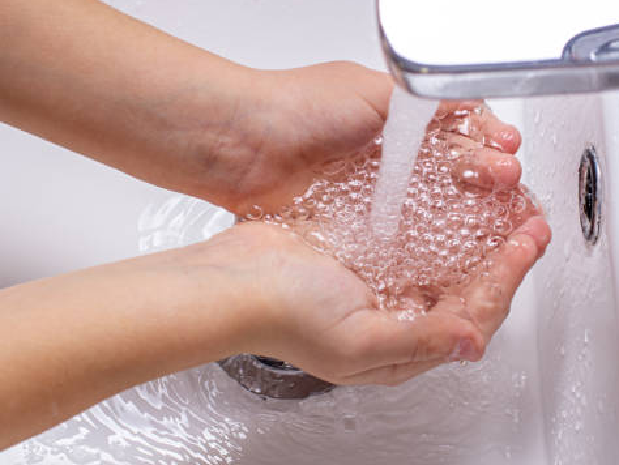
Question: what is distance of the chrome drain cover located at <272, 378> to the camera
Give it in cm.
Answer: 66.6 centimetres

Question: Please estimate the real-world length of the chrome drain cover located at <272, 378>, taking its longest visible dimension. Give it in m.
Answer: 0.063 metres

